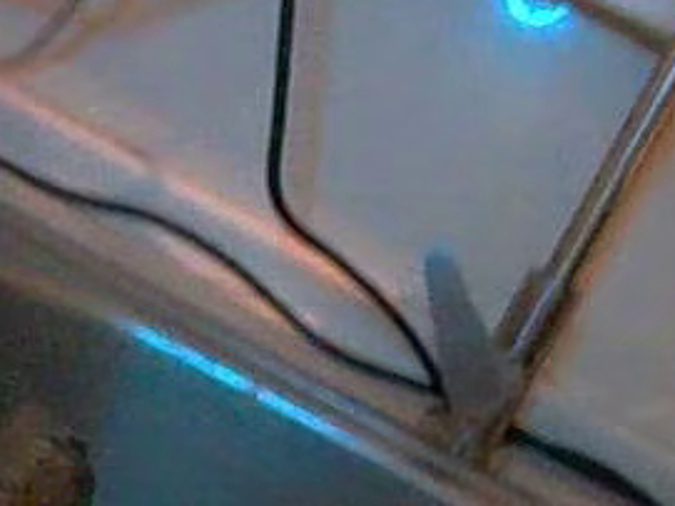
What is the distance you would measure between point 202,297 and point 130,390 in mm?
67

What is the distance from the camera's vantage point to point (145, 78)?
519 mm

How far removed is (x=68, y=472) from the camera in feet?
0.294

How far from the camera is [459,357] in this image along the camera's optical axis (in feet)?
1.357

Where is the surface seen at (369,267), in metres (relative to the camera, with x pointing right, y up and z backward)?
(0.016, -0.008, -0.502)

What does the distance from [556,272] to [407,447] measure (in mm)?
99

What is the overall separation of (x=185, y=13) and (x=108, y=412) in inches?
8.02

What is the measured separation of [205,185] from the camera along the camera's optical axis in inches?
20.44

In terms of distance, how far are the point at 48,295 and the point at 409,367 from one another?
0.173 meters

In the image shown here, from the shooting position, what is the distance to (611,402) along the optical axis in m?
0.485

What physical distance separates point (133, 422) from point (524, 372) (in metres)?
0.172

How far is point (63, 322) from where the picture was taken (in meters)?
0.418

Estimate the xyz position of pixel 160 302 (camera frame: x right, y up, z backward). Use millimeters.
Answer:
(-78, -23, -443)

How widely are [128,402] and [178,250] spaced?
0.350 ft

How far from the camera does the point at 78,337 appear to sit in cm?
42.0

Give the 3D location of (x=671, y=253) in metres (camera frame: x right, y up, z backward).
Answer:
(0.155, -0.001, -0.464)

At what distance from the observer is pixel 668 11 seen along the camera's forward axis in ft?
1.417

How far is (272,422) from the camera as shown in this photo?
0.417 m
